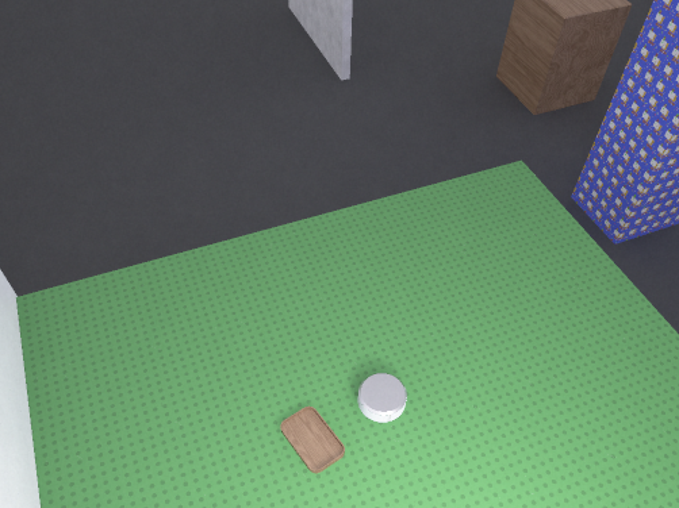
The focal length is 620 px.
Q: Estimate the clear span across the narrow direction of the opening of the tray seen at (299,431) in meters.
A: Around 0.066 m.
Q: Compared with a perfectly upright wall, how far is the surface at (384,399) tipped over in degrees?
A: Around 90°.
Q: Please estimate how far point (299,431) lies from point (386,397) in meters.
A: Around 0.160 m.
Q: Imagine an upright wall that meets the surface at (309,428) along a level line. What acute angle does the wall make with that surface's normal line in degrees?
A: Around 0°.
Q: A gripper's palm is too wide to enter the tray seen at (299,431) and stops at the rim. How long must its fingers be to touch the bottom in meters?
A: Around 0.008 m.
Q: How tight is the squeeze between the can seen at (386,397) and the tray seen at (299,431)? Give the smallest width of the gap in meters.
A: Around 0.064 m.
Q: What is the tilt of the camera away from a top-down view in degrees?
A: Around 43°.
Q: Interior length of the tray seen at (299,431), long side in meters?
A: Around 0.106 m.
